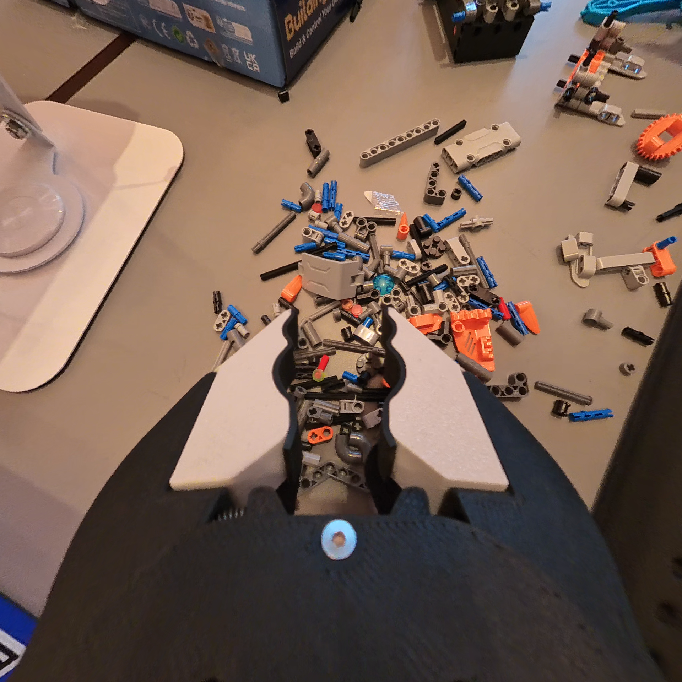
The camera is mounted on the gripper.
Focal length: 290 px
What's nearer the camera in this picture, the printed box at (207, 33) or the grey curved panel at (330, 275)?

The grey curved panel.

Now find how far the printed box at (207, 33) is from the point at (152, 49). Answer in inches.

3.0 inches.

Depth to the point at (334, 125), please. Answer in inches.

9.4 inches.

